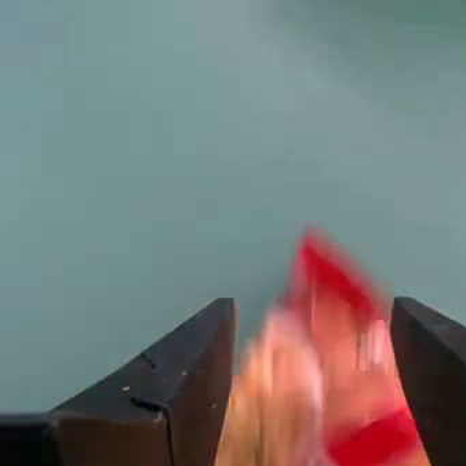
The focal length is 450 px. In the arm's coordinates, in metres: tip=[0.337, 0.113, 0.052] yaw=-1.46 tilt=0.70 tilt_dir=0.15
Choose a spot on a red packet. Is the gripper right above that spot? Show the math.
Red packet: pixel (331, 393)
Going straight down, the gripper lands at: (317, 347)
Gap right in the image: about 0.004 m
Gap up in the image: about -0.015 m
Image right, in the arm's axes = (cos(yaw), sin(yaw)) = (cos(-1.46), sin(-1.46)) = (0.111, -0.994)
Image up, in the arm's axes = (-sin(yaw), cos(yaw)) = (0.994, 0.111)
Move = gap right * image right + gap up * image up = 0.004 * (0.111, -0.994) + (-0.015) * (0.994, 0.111) = (-0.014, -0.006) m
New position = tip + move = (0.337, 0.113) + (-0.014, -0.006) = (0.323, 0.107) m
Length of the move = sqrt((-0.014)^2 + (-0.006)^2) = 0.015 m
Lined up (within 0.02 m)? 0.015 < 0.02, so yes
